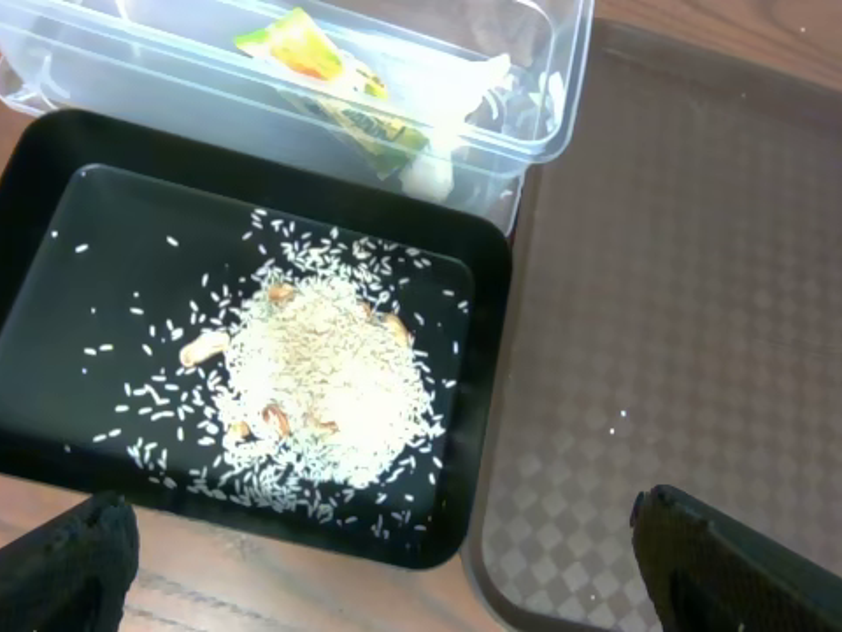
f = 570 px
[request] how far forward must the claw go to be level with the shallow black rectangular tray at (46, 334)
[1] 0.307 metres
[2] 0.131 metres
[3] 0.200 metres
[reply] [3]
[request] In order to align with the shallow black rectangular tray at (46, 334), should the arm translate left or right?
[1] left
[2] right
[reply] [1]
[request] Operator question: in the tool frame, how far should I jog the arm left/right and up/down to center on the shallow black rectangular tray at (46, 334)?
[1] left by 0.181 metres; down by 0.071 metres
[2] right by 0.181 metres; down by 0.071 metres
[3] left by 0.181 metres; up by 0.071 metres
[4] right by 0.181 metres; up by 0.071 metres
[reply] [1]
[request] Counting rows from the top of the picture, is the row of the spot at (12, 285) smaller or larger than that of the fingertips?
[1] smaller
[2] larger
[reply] [1]
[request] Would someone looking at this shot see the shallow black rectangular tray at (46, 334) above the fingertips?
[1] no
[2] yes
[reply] [2]
